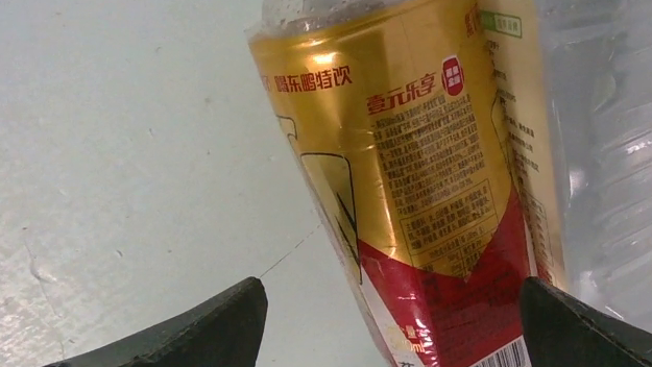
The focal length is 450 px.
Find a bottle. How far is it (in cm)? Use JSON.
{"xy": [367, 46], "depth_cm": 10.6}
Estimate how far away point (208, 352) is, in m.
0.105
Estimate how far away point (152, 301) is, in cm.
19.6
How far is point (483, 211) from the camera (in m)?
0.134
